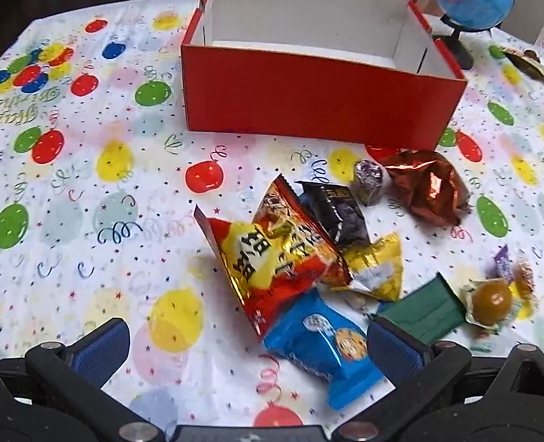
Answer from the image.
(1) Distance from camera: which is greater, point (x=328, y=296) or point (x=347, y=156)?
Solution: Point (x=347, y=156)
(2) what depth is point (x=151, y=212) at
Solution: Approximately 32.6 centimetres
(3) distance from camera to point (x=109, y=31)?
Solution: Approximately 50.7 centimetres
(4) Which object has the greater depth, point (x=481, y=236) or point (x=163, y=261)?
Solution: Point (x=481, y=236)
(5) From where this photo was taken, how far away is point (x=479, y=78)?
Solution: Approximately 53.2 centimetres
